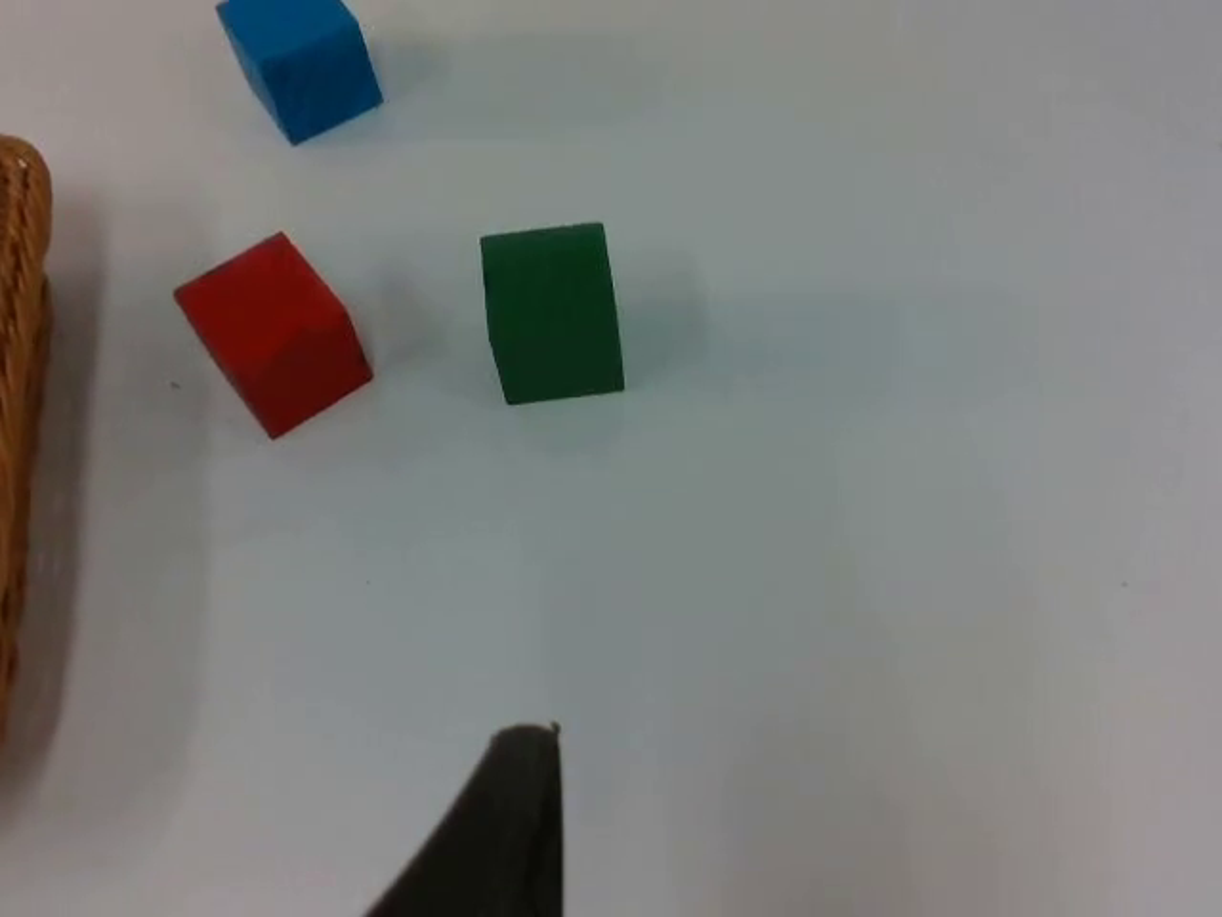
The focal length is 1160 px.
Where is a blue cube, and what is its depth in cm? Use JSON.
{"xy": [302, 56], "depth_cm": 51.8}
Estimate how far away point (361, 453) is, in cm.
47.0
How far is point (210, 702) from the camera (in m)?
0.423
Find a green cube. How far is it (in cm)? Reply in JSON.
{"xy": [548, 291], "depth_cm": 43.7}
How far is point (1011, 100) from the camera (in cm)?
54.3
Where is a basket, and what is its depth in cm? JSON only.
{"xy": [35, 180], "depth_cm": 46.4}
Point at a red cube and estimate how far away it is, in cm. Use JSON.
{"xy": [273, 325], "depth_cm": 44.1}
